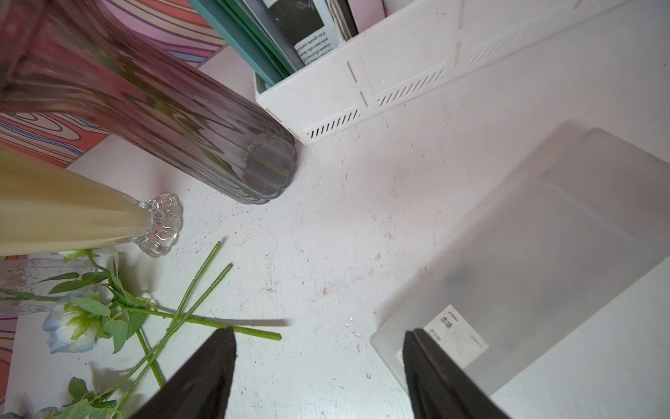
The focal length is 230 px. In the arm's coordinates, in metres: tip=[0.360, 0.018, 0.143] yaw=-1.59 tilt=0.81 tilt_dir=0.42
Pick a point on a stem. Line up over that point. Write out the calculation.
Stem: at (194, 319)
Spot straight below the gripper: (384, 304)
Gap right in the picture ≈ -0.248 m
Gap up in the picture ≈ -0.032 m
Picture right, in the arm's axes = (cos(yaw), sin(yaw)) = (cos(-1.59), sin(-1.59)) = (-0.019, -1.000)
Picture up, in the arm's axes = (-sin(yaw), cos(yaw)) = (1.000, -0.019)
Move = gap right · picture right + gap up · picture up = -0.248 · (-0.019, -1.000) + (-0.032) · (1.000, -0.019) = (-0.027, 0.249) m
New position = tip + move = (0.360, 0.018) + (-0.027, 0.249) = (0.333, 0.267) m
Distance to move = √((-0.027)² + 0.249²) = 0.250 m
Lined up before moving (within 0.02 m)? 0.250 ≥ 0.02, so no
